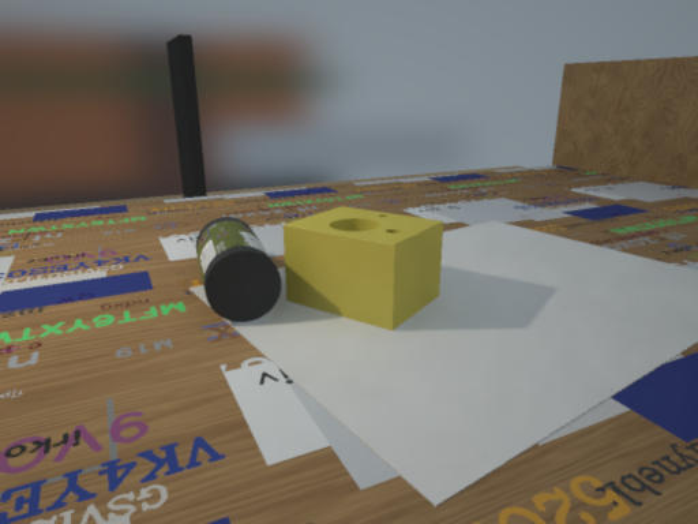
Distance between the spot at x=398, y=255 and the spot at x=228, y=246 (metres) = 0.136
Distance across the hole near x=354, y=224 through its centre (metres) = 0.043
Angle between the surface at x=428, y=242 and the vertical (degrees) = 0
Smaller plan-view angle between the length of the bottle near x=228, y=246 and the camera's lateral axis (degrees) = 71
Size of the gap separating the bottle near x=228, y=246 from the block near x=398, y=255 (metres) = 0.010
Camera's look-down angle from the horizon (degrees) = 19
